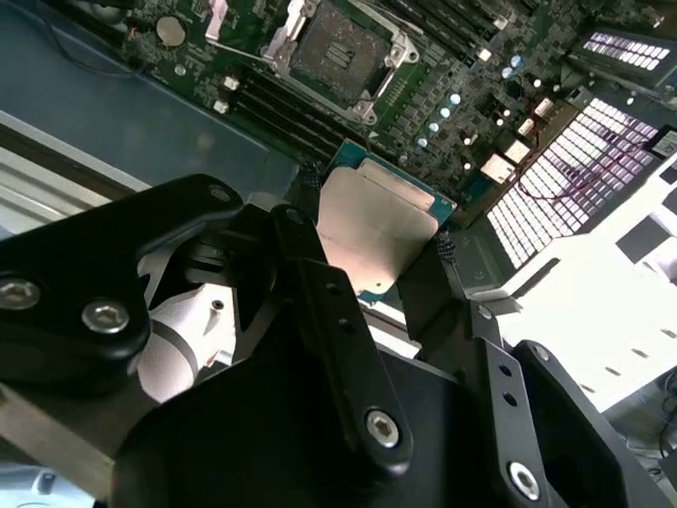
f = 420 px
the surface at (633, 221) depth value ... 215 millimetres
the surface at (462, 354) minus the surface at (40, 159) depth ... -103 millimetres
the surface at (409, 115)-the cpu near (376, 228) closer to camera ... the cpu near (376, 228)
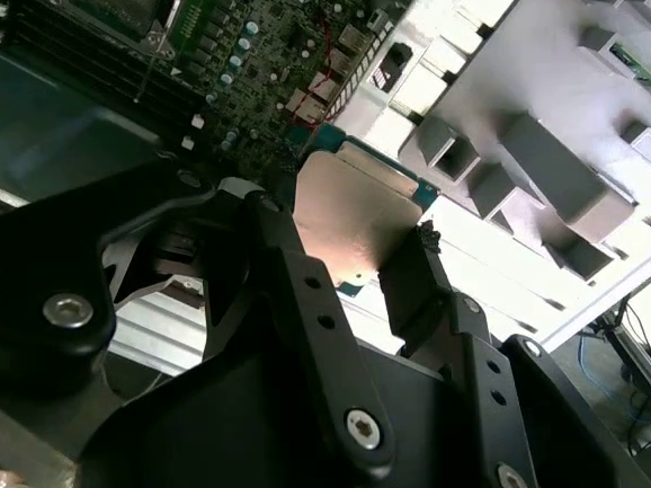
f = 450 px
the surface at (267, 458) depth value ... 60 millimetres
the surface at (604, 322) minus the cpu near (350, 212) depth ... 1047 millimetres
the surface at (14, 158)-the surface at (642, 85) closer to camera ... the surface at (14, 158)
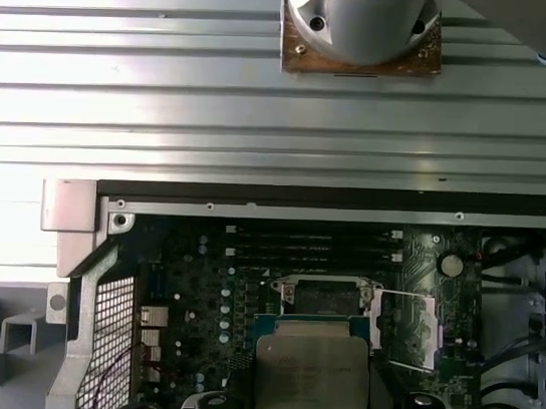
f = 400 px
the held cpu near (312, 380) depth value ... 148 millimetres
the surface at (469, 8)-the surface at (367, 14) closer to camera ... the surface at (367, 14)
